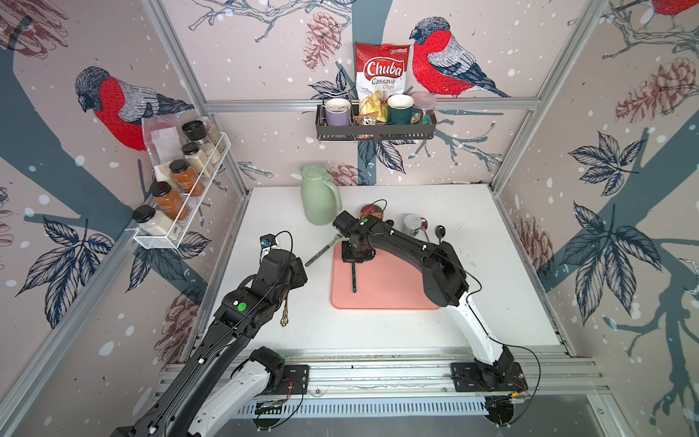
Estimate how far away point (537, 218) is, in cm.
101.1
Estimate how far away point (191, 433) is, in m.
0.45
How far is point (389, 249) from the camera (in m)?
0.68
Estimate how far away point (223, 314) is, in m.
0.47
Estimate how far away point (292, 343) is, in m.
0.81
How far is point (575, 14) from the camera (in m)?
0.77
